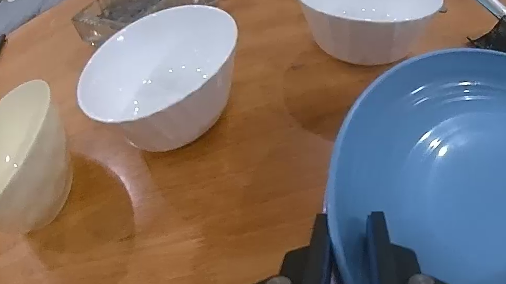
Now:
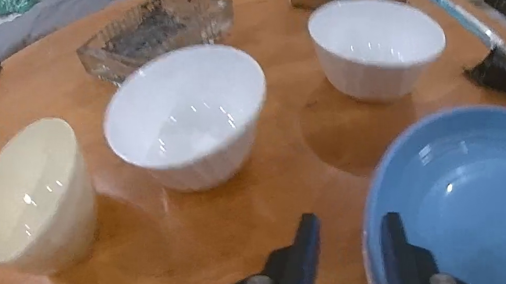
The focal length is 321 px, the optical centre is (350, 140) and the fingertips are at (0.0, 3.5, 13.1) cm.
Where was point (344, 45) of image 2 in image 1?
[336, 7]
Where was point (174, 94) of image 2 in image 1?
[152, 54]
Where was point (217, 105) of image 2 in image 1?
[194, 66]
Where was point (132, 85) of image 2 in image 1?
[110, 46]
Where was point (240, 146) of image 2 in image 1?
[206, 103]
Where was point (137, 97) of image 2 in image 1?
[113, 57]
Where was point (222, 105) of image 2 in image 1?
[199, 66]
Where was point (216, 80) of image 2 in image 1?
[193, 38]
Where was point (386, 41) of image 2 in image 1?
[378, 3]
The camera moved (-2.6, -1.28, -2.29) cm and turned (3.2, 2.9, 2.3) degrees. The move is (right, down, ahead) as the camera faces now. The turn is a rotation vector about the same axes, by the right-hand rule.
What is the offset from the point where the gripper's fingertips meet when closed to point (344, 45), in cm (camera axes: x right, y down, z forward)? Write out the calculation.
Match in image 1: (336, 7)
Lens distortion: small
With the camera's turn undone = (336, 7) rotated by (-3.2, -2.9, -2.3) degrees = (315, 28)
Parallax in x = 315 - 344 = -29 px
Pixels from centre = 315 - 350 = -35 px
Depth = (focal length * move right - pixels from centre * move ahead) / parallax = (321 * (-2.6) - (-35) * (-2.29)) / (-29) = (-834.6 - 80.15) / (-29) = -914.75 / (-29) = 31.5 cm
Right of the camera ≈ -0.5 cm
Down from the camera ≈ -9.6 cm
Offset = (right, down, depth) - fingertips = (-0.5, -9.6, 31.5) - (0.0, 3.5, 13.1) = (-0.5, -13.1, 18.4) cm
Would closing now pinch that exact spot? no
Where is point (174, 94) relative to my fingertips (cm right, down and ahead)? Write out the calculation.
Match in image 1: (152, 54)
Lens distortion: too large to triangulate
Depth ≈ 23.4 cm
Right of the camera ≈ -14.5 cm
Down from the camera ≈ -3.8 cm
Offset = (right, down, depth) - fingertips = (-14.5, -3.8, 23.4) - (0.0, 3.5, 13.1) = (-14.5, -7.3, 10.3) cm
Would closing now pinch that exact spot? no
